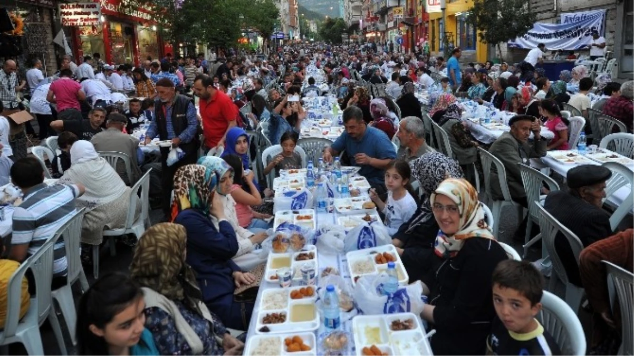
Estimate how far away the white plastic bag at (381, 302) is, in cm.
276.4
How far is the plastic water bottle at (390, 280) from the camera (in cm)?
279.9
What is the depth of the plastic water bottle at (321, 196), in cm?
469.9
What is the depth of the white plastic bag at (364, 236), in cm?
362.5
